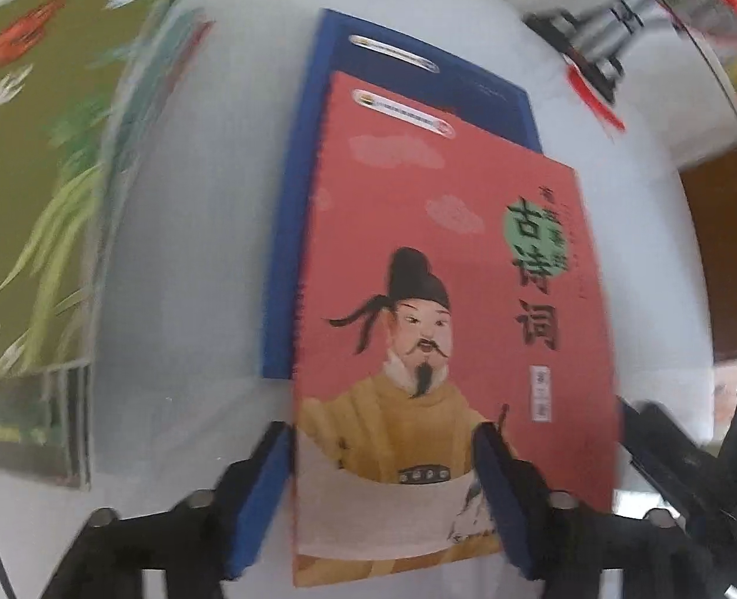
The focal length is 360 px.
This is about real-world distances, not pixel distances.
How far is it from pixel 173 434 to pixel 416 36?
276 millimetres

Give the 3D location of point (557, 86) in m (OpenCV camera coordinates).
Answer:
(0.184, -0.219, 0.279)

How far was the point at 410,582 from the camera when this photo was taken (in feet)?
0.391

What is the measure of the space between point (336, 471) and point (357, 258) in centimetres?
7.7

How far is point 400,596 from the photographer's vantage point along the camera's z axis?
0.116 metres

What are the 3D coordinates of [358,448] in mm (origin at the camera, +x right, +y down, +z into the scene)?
(-4, 51, 116)

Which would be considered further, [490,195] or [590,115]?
[590,115]

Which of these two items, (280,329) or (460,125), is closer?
(280,329)

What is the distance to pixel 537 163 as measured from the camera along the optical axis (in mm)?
191

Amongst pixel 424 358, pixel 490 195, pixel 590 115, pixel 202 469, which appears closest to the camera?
pixel 202 469

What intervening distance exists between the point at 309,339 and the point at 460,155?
118mm

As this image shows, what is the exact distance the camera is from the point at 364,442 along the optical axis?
0.117 m

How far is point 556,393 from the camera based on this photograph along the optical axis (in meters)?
0.147

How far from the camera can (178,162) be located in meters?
0.127

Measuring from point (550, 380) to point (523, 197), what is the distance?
96mm

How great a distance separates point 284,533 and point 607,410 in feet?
0.542

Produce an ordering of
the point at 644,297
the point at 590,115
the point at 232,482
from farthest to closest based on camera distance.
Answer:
the point at 590,115 → the point at 644,297 → the point at 232,482

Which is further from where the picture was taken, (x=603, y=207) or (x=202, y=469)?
(x=603, y=207)

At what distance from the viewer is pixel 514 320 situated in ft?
0.494

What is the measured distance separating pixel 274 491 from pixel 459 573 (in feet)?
0.352

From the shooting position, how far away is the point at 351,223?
13.9 cm

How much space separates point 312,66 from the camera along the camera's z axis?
0.521 feet

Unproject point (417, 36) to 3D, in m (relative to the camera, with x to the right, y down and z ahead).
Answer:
(0.033, -0.191, 0.209)
